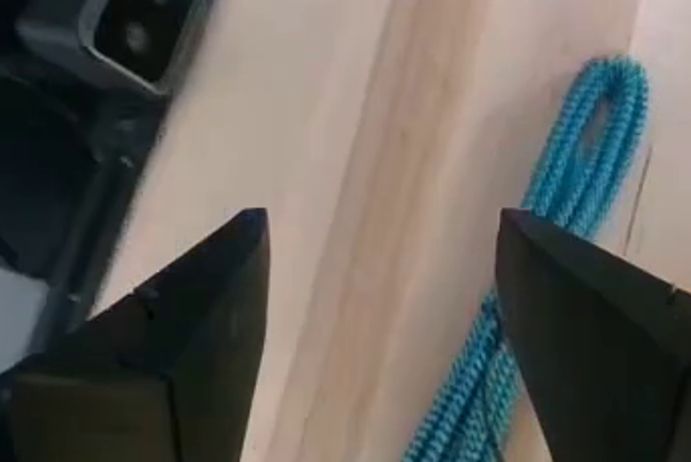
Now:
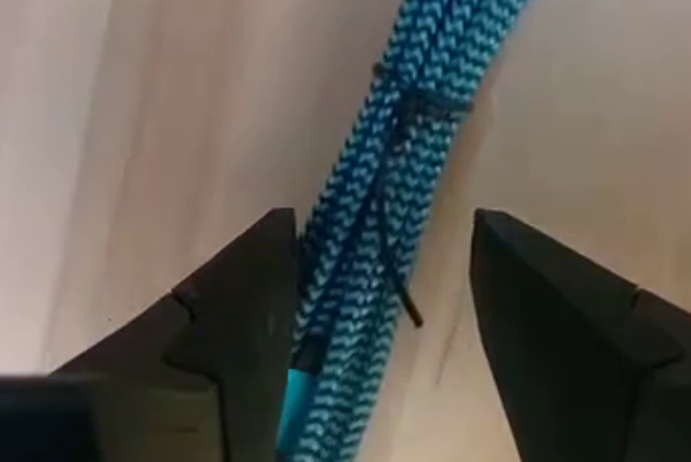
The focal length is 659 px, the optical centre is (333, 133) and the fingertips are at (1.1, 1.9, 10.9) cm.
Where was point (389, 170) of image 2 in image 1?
[489, 370]
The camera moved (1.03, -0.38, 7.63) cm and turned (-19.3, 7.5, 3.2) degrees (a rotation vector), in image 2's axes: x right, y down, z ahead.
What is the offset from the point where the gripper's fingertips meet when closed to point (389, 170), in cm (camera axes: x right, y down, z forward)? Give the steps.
Match in image 1: (489, 370)
Lens distortion: too large to triangulate
Estimated depth ≈ 10.5 cm
Right of the camera = (x - centre x) × depth / focal length = (389 - 333) × 10.5 / 659 = 0.9 cm
Down from the camera = (y - centre y) × depth / focal length = (170 - 133) × 10.5 / 659 = 0.6 cm
From the fingertips = (right, down, depth) - fingertips = (0.9, 0.6, 10.5) - (1.1, 1.9, 10.9) = (-0.2, -1.3, -0.4) cm
Between the fingers? maybe
